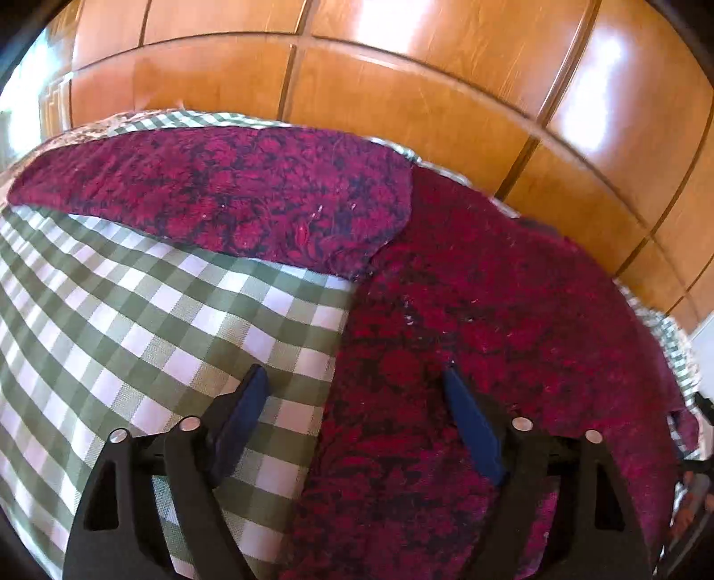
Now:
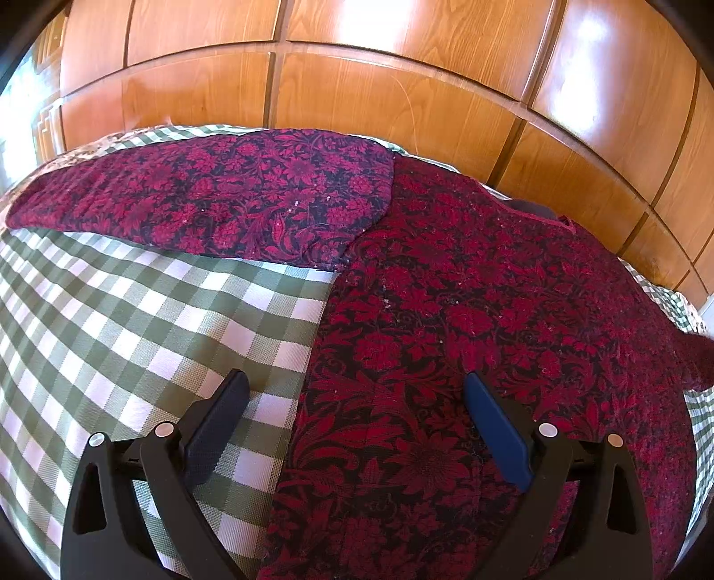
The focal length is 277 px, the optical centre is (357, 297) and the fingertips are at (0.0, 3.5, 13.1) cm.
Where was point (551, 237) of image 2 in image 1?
[556, 257]
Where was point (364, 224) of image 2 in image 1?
[387, 236]
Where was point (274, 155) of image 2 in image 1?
[296, 154]
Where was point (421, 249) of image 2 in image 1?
[440, 266]
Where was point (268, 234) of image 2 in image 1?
[290, 238]
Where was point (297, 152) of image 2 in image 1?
[319, 153]
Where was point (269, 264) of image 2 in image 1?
[289, 268]
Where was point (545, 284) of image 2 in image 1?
[551, 305]
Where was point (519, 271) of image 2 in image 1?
[528, 291]
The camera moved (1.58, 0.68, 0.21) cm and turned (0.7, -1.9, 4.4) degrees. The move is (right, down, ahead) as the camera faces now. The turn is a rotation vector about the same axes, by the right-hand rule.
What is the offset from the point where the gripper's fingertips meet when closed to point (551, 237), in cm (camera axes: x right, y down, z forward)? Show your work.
Same point in image 1: (556, 257)
Lens distortion: too large to triangulate
Depth: about 20.6 cm
Right of the camera: about 18.1 cm
Down from the camera: about -5.6 cm
From the fingertips = (right, down, depth) - fingertips = (18.1, -5.6, 20.6) - (0.0, 3.5, 13.1) = (18.1, -9.1, 7.5) cm
Is that point where the fingertips would close? no
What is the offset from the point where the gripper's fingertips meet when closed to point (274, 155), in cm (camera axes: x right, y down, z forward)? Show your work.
Same point in image 1: (296, 154)
Lens distortion: too large to triangulate
Depth: about 19.3 cm
Right of the camera: about -6.6 cm
Down from the camera: about -11.3 cm
From the fingertips = (right, down, depth) - fingertips = (-6.6, -11.3, 19.3) - (0.0, 3.5, 13.1) = (-6.6, -14.8, 6.2) cm
Is that point where the fingertips would close? no
